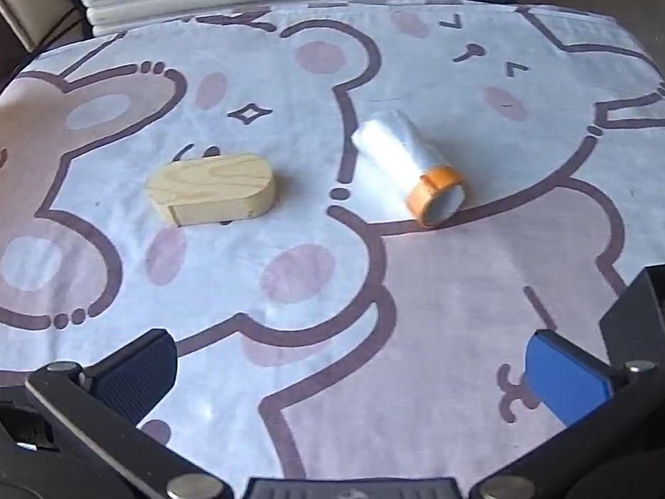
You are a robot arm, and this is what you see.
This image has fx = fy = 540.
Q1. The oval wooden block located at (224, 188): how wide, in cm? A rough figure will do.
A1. 5 cm

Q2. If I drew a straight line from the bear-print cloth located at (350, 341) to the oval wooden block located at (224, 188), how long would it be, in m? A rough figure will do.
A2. 0.14 m

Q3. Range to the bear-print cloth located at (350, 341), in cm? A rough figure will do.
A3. 32 cm

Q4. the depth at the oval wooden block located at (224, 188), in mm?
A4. 364 mm

